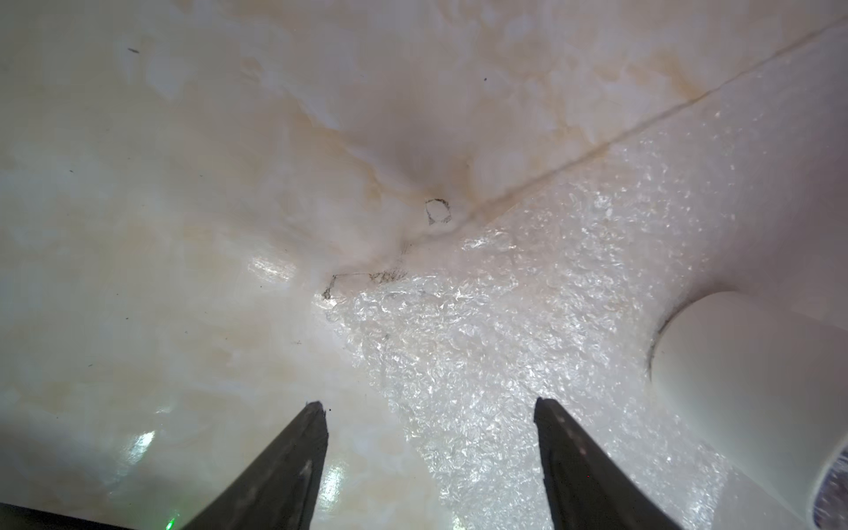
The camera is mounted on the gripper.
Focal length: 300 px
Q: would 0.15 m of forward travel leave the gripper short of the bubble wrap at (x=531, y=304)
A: No.
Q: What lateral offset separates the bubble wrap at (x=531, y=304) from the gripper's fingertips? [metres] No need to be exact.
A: Right by 0.06 m.
